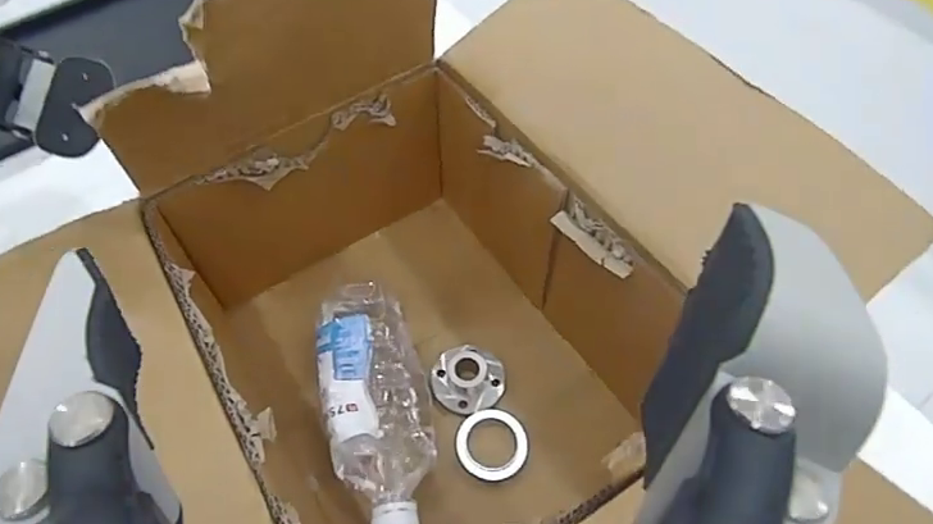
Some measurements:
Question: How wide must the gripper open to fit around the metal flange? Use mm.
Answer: 55

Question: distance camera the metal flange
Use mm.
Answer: 460

